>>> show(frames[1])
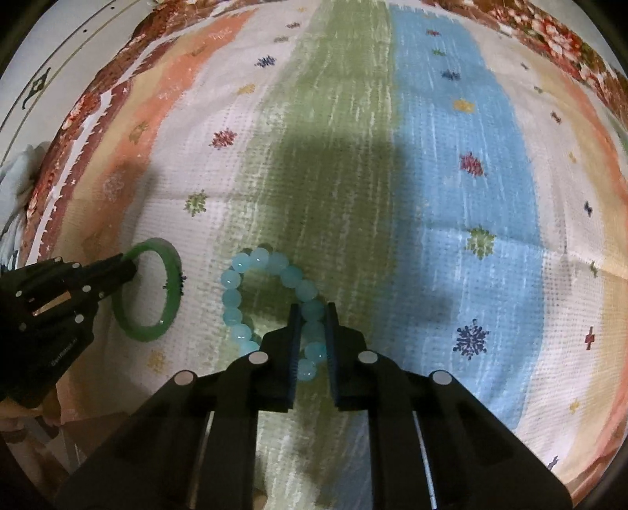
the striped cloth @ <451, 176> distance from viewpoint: 14cm
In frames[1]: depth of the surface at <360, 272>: 13cm
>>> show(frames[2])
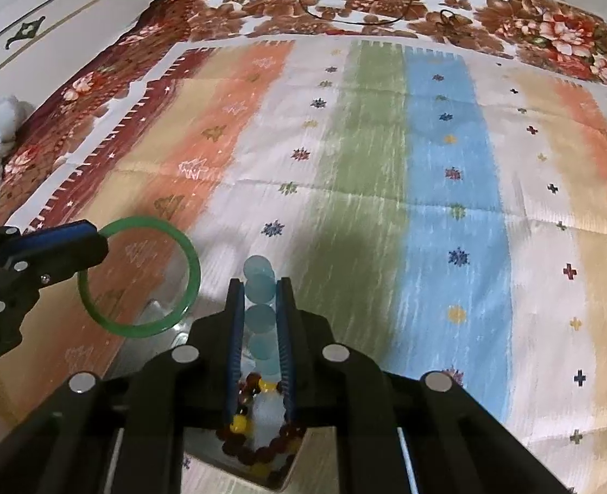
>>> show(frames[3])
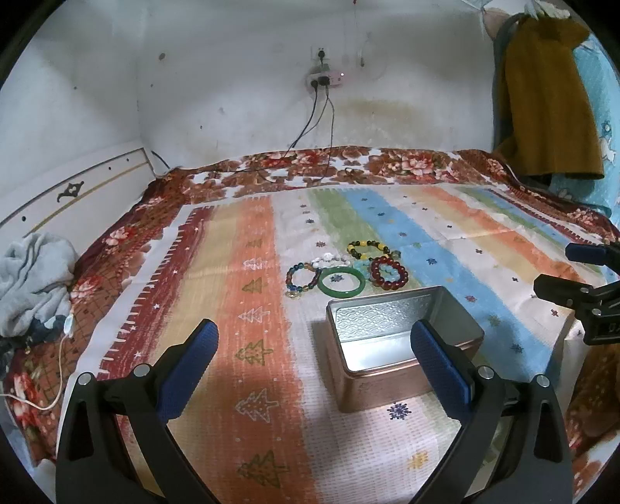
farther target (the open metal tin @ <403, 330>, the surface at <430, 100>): the surface at <430, 100>
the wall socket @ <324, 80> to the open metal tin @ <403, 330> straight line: 111cm
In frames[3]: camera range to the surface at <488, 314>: 28cm
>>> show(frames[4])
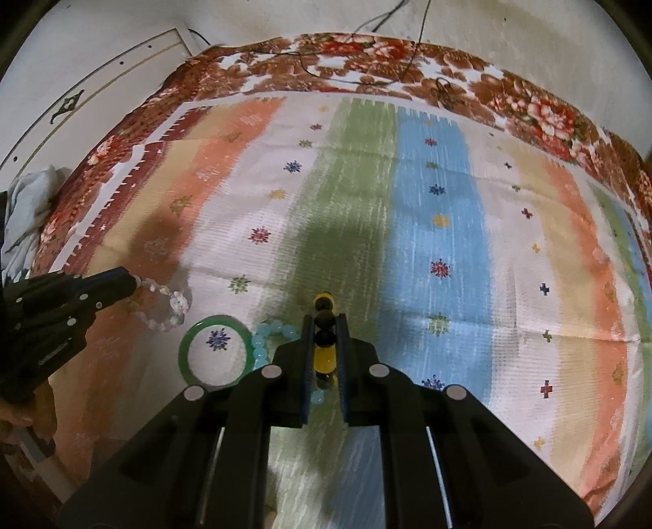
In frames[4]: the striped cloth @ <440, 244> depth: 25cm
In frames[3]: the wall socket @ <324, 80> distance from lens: 89cm
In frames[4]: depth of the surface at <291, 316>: 22cm
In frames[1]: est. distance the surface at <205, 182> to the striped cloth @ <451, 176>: 17cm
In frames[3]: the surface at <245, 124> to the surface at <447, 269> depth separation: 63cm
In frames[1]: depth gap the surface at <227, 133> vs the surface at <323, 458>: 7cm
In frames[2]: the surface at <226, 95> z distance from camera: 50cm
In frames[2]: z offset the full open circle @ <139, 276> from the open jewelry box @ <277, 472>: 10cm
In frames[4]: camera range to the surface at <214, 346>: 20cm
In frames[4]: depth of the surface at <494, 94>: 45cm
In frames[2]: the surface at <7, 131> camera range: 44cm
